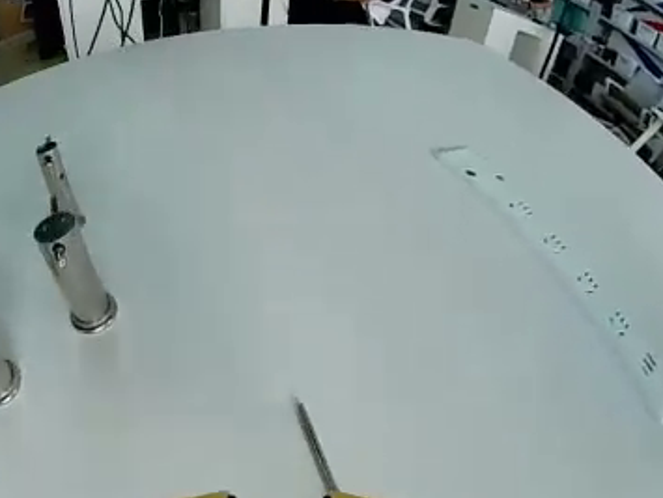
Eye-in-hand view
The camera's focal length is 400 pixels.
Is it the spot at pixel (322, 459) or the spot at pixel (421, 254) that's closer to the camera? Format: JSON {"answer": "spot at pixel (322, 459)"}
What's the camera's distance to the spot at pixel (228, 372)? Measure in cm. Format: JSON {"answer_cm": 17.2}
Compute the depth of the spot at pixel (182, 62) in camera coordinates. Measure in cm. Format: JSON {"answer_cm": 44.2}
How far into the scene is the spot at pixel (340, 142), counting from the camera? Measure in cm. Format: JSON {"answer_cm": 33.5}
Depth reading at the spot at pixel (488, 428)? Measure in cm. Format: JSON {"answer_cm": 17.5}
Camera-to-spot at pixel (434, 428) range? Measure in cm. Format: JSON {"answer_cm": 17.1}
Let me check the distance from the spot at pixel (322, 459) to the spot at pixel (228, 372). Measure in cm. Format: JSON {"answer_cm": 5.9}
